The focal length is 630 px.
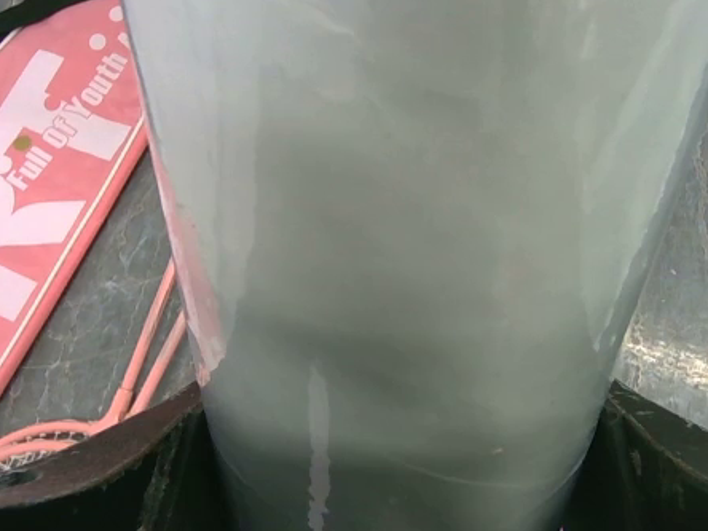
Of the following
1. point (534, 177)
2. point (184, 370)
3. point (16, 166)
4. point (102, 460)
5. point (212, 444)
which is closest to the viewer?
point (534, 177)

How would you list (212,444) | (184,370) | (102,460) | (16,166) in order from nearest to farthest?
(102,460), (212,444), (184,370), (16,166)

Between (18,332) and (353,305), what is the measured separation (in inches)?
15.22

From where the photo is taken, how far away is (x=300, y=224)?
67mm

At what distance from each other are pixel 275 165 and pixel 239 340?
26 mm

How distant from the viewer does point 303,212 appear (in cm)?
6.7

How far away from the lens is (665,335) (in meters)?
0.301

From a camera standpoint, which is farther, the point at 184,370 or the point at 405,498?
the point at 184,370

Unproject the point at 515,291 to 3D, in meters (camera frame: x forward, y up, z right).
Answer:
(0.069, -0.003, 0.018)

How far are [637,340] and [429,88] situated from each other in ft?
0.945

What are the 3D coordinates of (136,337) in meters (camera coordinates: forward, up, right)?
(0.389, -0.044, -0.130)

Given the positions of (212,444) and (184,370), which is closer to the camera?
(212,444)

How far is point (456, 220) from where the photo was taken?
2.53 inches

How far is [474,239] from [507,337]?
0.046 feet

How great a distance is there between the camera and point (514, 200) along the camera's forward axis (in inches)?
2.50

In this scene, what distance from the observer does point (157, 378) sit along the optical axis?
1.200ft

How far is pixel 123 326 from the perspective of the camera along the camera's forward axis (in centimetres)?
39.3

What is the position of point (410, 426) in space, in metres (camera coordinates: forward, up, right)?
(0.079, -0.021, 0.007)

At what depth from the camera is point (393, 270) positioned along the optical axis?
0.223 ft

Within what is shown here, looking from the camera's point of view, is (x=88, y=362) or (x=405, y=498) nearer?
(x=405, y=498)

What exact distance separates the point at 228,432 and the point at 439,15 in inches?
2.68

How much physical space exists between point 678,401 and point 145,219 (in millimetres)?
331

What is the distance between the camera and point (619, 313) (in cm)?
8.1
